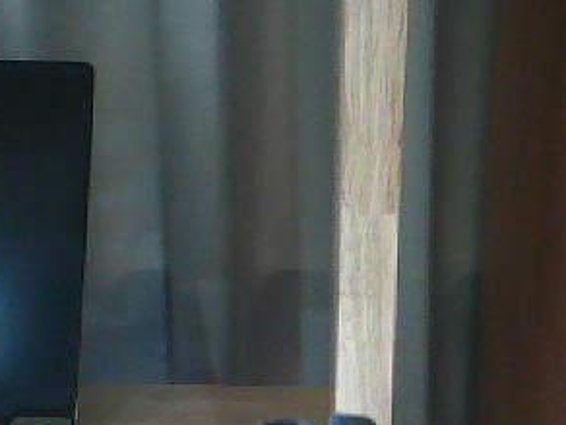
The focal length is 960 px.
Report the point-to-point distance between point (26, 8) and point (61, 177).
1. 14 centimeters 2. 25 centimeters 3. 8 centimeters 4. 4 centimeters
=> 1. 14 centimeters
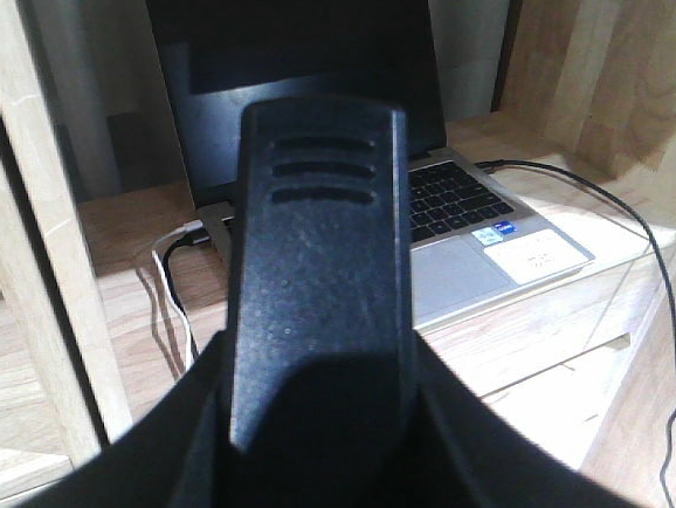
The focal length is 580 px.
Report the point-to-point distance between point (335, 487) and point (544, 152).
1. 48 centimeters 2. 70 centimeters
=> 2. 70 centimeters
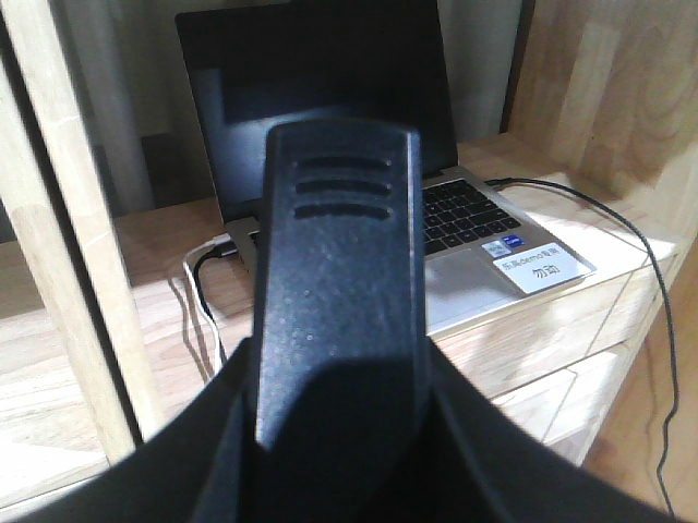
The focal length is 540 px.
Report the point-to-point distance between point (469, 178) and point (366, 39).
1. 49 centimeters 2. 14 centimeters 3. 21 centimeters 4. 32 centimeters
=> 3. 21 centimeters
